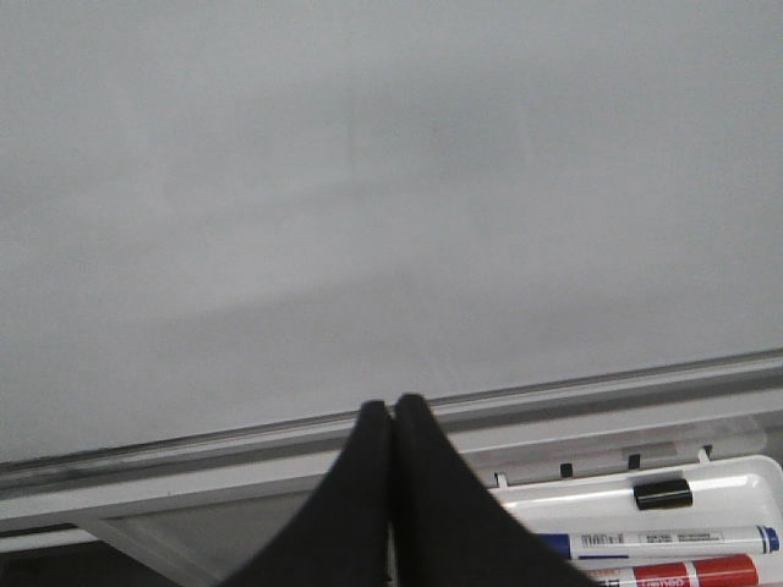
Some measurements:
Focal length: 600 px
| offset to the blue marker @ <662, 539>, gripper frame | Right: 6.1 inches, down: 7.5 inches, forward: 6.7 inches. |
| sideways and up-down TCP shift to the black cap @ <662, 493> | Right: 6.4 inches, down: 6.9 inches. |
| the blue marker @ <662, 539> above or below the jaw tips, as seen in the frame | Below. |
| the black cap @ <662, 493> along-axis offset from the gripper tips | 7.6 inches. |
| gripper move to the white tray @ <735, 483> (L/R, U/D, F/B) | Right: 7.9 inches, down: 6.5 inches, forward: 7.4 inches. |
